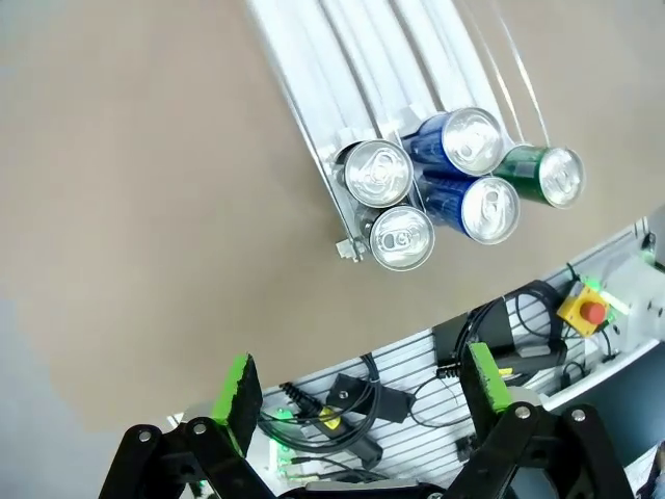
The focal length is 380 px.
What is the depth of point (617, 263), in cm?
59.5
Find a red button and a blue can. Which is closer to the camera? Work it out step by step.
Red button: pixel (592, 311), depth ≈ 51.6 cm
Blue can: pixel (479, 207), depth ≈ 27.0 cm
Comparison: 27.0 < 51.6
Closer to the camera: blue can
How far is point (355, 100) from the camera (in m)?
0.37
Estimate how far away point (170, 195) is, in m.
0.39
